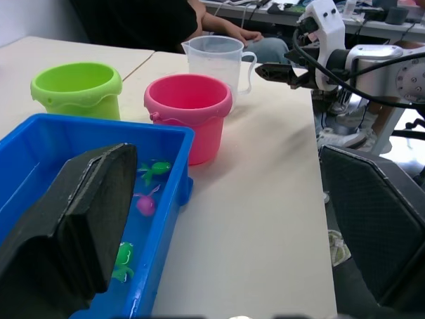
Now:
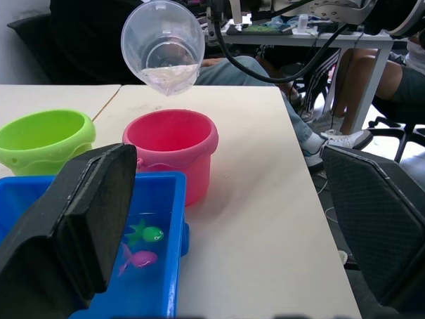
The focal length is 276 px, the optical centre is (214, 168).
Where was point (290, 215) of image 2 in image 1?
[290, 187]
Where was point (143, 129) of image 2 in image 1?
[165, 88]
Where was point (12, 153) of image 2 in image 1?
[48, 94]
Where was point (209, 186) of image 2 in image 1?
[219, 151]
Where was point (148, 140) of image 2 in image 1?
[167, 97]
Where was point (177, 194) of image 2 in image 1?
[183, 145]
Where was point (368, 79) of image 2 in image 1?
hidden
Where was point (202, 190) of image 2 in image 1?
[211, 152]
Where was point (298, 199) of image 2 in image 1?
[301, 174]
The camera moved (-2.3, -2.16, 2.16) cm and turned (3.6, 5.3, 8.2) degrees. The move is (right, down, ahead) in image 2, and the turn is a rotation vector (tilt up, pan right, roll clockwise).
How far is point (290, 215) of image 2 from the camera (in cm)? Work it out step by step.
Same point in image 1: (290, 187)
Lens distortion: small
Corrected for the turn = (290, 187) rotated by (-3.6, -5.3, -8.2) degrees = (267, 195)
Shift in x = 267 - 290 = -23 px
Pixels from centre = 267 - 214 = 53 px
Depth = (focal length * move right - pixels from centre * move ahead) / shift = (276 * (-2.3) - 53 * 2.16) / (-23) = (-634.8 - 114.48) / (-23) = -749.28 / (-23) = 32.6 cm
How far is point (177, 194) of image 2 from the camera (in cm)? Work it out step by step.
Same point in image 1: (183, 145)
Lens distortion: small
Corrected for the turn = (183, 145) rotated by (-3.6, -5.3, -8.2) degrees = (155, 169)
Shift in y = 169 - 194 = -25 px
Pixels from centre = 169 - 168 = 1 px
Depth = (focal length * move down - pixels from centre * move ahead) / shift = (276 * (-2.16) - 1 * 2.16) / (-25) = (-596.16 - 2.16) / (-25) = -598.32 / (-25) = 23.9 cm
